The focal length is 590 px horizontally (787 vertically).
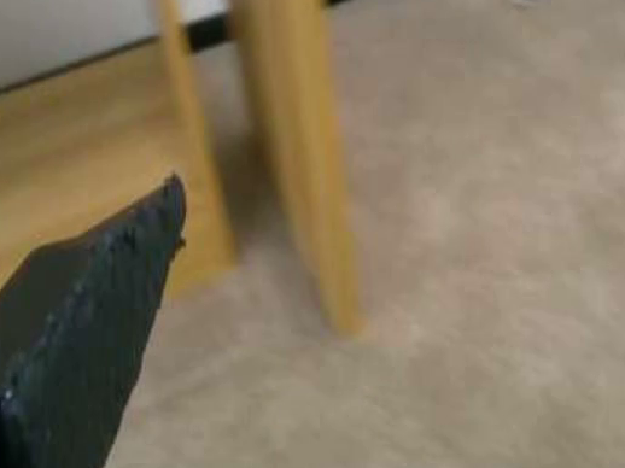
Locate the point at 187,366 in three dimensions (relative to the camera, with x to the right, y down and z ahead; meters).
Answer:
(-0.140, 0.112, 0.690)

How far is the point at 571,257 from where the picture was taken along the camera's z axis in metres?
0.685

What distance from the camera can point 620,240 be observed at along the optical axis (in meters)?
0.687

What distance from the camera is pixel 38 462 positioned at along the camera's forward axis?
3.12 inches

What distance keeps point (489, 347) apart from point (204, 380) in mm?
317

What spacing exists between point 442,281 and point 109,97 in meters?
0.552

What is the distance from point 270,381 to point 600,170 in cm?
49.6

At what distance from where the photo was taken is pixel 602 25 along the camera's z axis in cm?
101.2

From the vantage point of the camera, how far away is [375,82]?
101.0 cm

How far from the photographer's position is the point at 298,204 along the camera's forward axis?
0.683 meters

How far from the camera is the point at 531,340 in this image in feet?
2.045

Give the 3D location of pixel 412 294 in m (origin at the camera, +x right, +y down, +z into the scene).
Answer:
(0.121, 0.055, 0.696)

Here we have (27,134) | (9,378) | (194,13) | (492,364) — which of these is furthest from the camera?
(194,13)

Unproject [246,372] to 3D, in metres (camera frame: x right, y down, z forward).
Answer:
(-0.071, 0.115, 0.669)

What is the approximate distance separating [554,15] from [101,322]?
114.0 cm

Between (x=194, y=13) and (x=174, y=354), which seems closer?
(x=174, y=354)

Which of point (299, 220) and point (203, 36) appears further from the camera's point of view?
point (203, 36)

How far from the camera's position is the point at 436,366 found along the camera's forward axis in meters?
0.627

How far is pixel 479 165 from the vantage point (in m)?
0.823

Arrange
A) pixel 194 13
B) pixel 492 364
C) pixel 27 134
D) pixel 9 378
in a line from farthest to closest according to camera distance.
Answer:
pixel 194 13 → pixel 27 134 → pixel 492 364 → pixel 9 378

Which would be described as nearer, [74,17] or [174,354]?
[174,354]

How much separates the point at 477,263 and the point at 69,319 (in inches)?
26.20
